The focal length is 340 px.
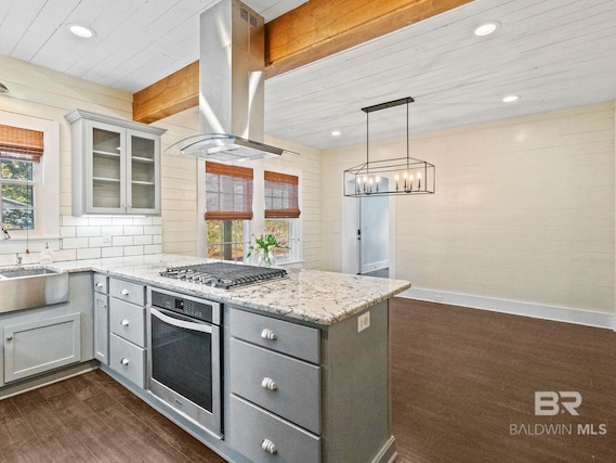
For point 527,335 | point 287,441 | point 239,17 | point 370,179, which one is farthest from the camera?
point 370,179

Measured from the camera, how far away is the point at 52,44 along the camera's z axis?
2.71m

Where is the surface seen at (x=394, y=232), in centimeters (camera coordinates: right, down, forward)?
(145, 2, 582)

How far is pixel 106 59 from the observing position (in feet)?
9.69

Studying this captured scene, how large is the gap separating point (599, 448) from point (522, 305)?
9.59ft

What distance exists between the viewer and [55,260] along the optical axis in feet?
10.3

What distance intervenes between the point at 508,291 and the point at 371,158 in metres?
2.92

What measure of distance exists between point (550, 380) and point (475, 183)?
294 cm

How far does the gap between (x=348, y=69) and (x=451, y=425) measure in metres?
2.99

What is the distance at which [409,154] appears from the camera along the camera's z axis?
5.67m

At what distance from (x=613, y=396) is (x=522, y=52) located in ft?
9.04

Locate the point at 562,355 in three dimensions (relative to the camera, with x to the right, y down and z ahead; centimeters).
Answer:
(243, 118, 336)

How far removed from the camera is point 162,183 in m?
3.94

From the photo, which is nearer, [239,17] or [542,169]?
[239,17]

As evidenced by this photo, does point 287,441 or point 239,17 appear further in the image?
point 239,17

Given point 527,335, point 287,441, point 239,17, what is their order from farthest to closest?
point 527,335
point 239,17
point 287,441

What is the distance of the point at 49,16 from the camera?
7.77 ft

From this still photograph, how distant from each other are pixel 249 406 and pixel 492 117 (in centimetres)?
474

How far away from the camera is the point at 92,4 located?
7.33ft

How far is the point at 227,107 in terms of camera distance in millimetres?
2327

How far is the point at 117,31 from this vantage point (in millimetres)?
2548

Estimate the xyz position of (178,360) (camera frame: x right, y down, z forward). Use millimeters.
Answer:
(-812, 805, 2110)

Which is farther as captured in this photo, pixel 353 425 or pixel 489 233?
pixel 489 233
